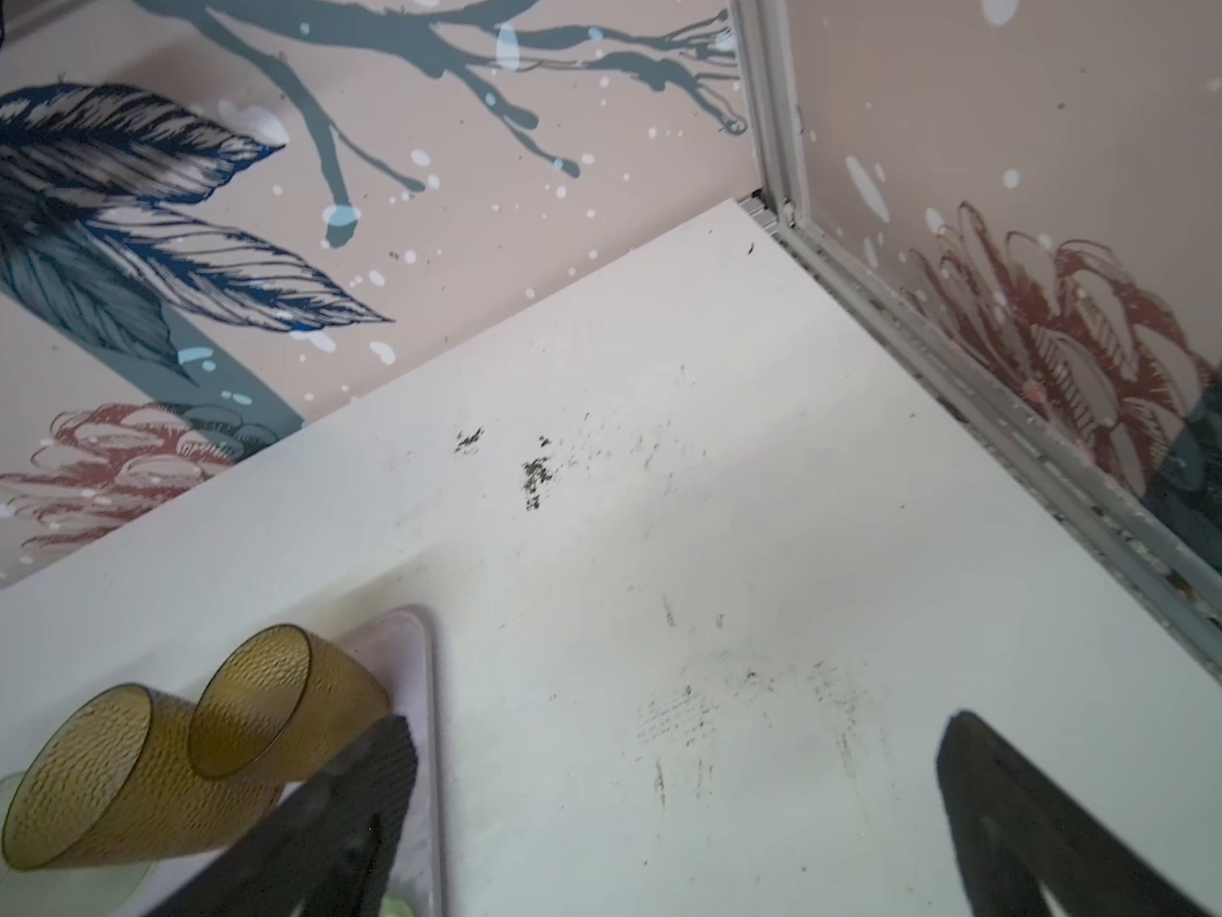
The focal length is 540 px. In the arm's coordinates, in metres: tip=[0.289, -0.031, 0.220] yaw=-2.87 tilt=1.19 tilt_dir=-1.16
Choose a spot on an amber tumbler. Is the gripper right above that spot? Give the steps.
Amber tumbler: pixel (285, 667)
Where the gripper would land: (813, 845)
Offset right in the image ≈ -0.295 m
Offset up in the image ≈ 0.086 m
Image right, in the arm's axes = (cos(yaw), sin(yaw)) = (cos(-2.87), sin(-2.87)) = (-0.963, -0.268)
Image up, in the arm's axes = (-sin(yaw), cos(yaw)) = (0.268, -0.963)
Move = offset right × image right + offset up × image up = -0.295 × (-0.963, -0.268) + 0.086 × (0.268, -0.963) = (0.307, -0.004) m
Goal = tip + move = (0.289, -0.031) + (0.307, -0.004) = (0.596, -0.035) m
Length of the move = √(0.307² + (-0.004)²) = 0.307 m
Lined up (within 0.02 m)? 0.307 ≥ 0.02, so no
